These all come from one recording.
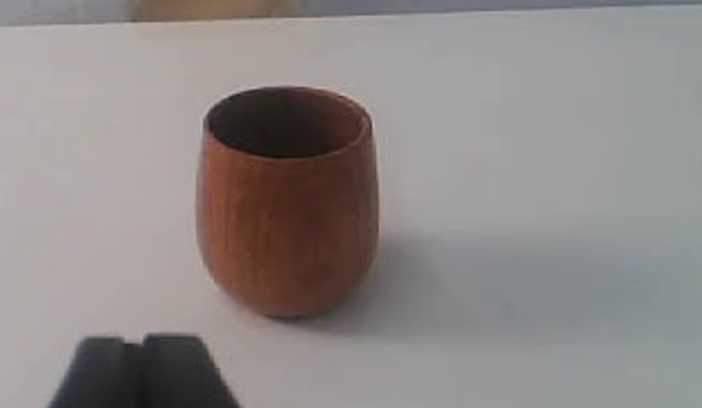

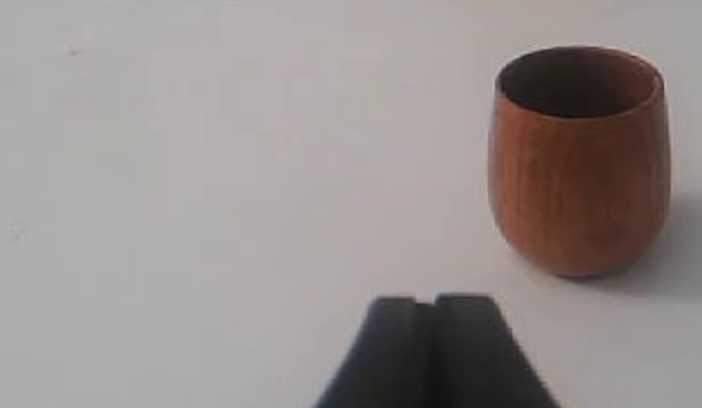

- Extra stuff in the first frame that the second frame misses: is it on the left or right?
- Right.
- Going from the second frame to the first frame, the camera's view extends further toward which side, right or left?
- Right.
